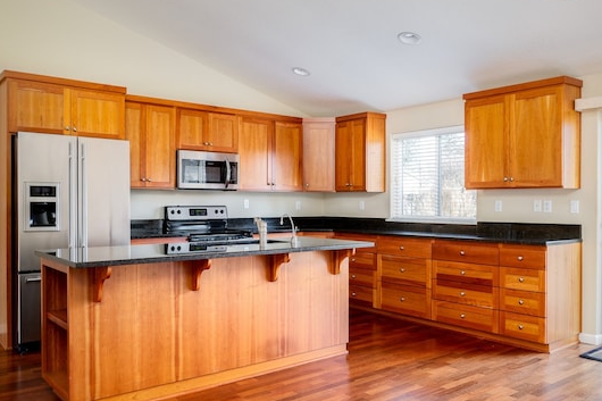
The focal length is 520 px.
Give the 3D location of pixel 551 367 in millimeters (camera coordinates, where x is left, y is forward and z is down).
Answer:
(-1792, 3685, 1195)

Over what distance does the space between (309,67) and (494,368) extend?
334 cm

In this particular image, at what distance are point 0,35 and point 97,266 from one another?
10.7ft

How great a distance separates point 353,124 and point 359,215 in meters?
1.15

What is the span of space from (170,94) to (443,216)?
3227 mm

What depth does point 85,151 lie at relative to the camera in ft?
14.6

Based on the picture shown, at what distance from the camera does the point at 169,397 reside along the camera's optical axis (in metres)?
3.14

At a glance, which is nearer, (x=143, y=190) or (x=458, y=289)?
(x=458, y=289)

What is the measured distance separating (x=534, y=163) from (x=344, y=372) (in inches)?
93.3

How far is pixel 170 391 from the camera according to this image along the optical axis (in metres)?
3.17

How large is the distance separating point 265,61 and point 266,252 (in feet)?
9.34

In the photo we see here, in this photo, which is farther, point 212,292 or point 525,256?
point 525,256

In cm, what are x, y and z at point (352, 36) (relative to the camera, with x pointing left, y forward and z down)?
(-45, 455, -142)

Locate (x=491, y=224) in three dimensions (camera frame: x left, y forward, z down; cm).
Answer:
(-184, 501, 23)

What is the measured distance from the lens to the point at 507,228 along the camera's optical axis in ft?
16.0

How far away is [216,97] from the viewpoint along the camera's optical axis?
6.04m

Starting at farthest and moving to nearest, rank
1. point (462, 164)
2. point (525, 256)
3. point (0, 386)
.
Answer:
1. point (462, 164)
2. point (525, 256)
3. point (0, 386)

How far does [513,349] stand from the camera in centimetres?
417

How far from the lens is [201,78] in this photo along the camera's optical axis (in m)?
5.96

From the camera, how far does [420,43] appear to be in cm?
440

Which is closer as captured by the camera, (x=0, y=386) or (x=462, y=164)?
(x=0, y=386)

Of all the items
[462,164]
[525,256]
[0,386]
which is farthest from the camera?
[462,164]

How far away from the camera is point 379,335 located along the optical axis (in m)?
4.60
